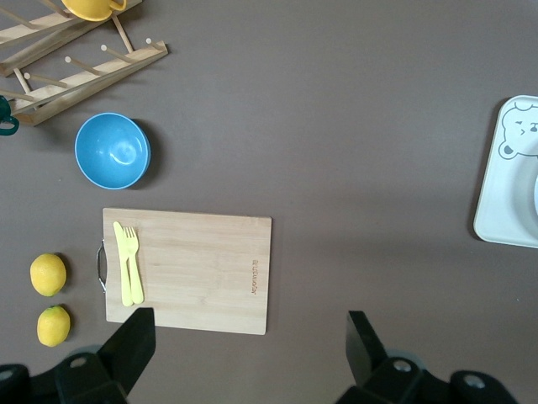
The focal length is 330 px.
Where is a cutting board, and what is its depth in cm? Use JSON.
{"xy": [204, 263], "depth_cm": 63.9}
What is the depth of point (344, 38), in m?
0.577
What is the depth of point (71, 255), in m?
0.664
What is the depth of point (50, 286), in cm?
63.4
